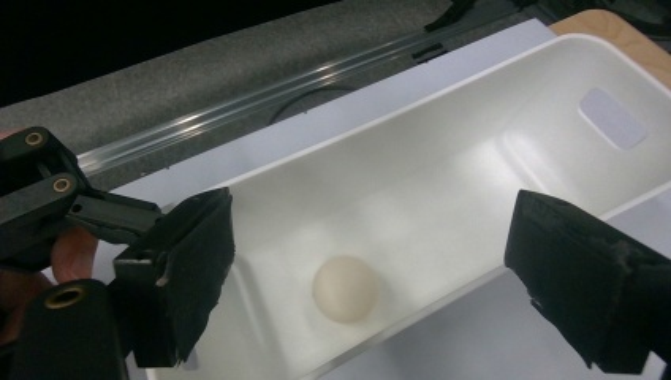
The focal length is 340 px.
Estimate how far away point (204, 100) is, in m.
1.138
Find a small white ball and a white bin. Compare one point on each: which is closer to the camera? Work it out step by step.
Small white ball: at (344, 288), depth ≈ 23.3 cm
White bin: at (443, 117), depth ≈ 20.9 cm
Comparison: 20.9 < 23.3
Closer: white bin
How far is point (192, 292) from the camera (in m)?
0.065
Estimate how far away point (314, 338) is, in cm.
22.1
